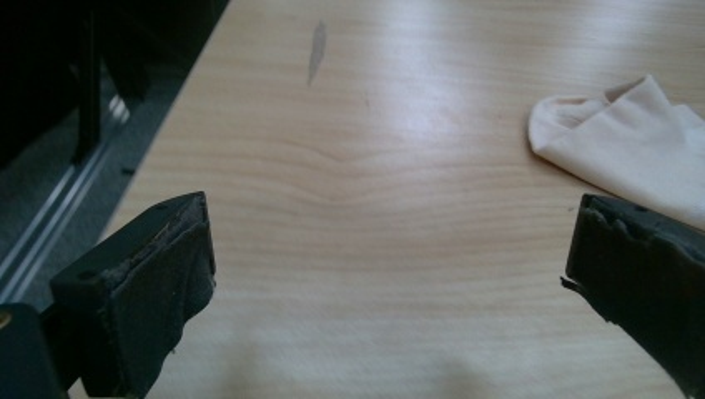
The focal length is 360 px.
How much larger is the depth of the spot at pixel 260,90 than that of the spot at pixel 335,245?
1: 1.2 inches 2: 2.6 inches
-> 2: 2.6 inches
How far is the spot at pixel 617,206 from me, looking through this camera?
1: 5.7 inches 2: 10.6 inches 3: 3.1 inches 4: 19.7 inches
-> 3: 3.1 inches
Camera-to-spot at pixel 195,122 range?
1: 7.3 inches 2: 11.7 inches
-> 1: 7.3 inches
